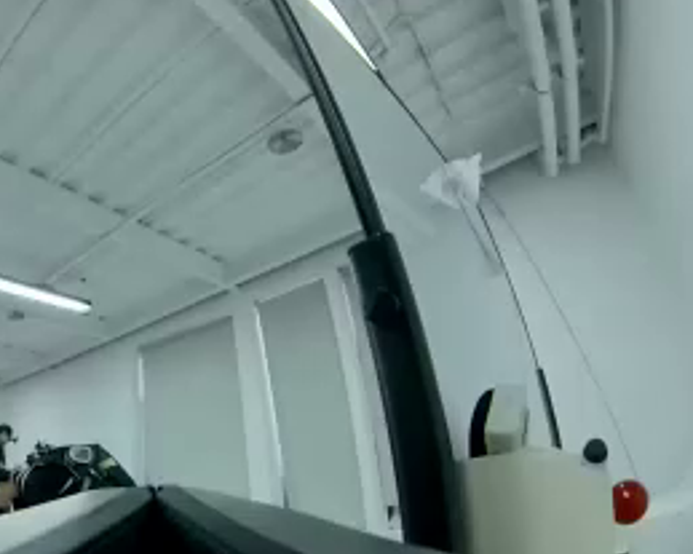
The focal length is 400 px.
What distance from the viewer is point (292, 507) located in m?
2.937

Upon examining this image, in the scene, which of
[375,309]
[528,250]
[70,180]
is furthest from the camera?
[528,250]

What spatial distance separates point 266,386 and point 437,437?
3198 millimetres

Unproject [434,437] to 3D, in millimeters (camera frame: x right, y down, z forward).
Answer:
(54, 90, 239)

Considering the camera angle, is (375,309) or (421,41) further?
(421,41)

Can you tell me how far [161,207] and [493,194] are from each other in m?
2.319

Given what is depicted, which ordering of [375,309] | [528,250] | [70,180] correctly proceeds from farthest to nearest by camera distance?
[528,250] > [70,180] > [375,309]

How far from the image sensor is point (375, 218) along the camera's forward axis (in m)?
0.320

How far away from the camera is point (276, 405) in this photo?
10.625ft

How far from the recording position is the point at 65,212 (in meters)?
2.033

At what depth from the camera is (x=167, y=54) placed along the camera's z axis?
5.216ft

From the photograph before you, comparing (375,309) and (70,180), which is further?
(70,180)

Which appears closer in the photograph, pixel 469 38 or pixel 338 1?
pixel 338 1

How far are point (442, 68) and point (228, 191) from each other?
4.854ft

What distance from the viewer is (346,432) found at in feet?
9.837

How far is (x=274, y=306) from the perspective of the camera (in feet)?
11.543

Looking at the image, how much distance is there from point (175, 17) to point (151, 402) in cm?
355.3

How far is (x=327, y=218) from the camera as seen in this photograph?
3249mm

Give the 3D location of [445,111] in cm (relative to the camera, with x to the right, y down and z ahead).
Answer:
(64.3, -98.9, 256.2)

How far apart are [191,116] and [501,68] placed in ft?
5.855

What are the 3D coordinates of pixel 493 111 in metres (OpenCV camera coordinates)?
(0.982, -1.026, 2.675)

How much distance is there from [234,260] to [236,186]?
3.306 ft

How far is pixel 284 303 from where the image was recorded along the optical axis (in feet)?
11.463
